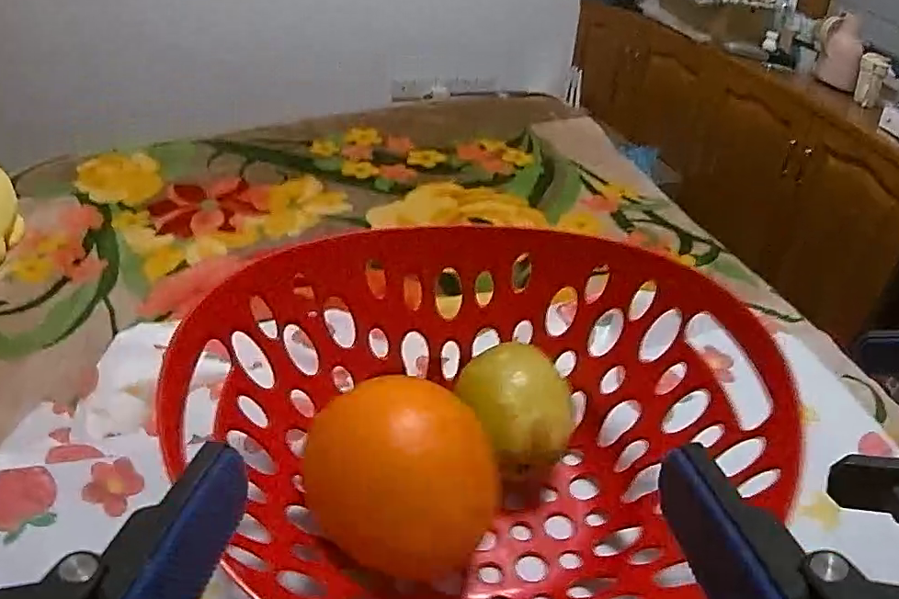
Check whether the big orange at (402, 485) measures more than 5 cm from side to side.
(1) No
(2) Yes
2

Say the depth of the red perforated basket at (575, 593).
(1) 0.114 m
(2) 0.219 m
2

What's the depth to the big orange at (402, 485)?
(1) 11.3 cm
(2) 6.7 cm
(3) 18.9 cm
3

